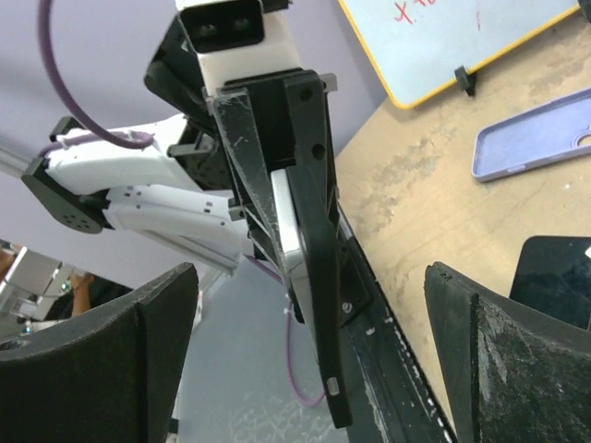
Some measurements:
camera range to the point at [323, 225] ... 16.1 cm.
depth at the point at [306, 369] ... 54.3 cm.
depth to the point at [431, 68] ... 55.4 cm.
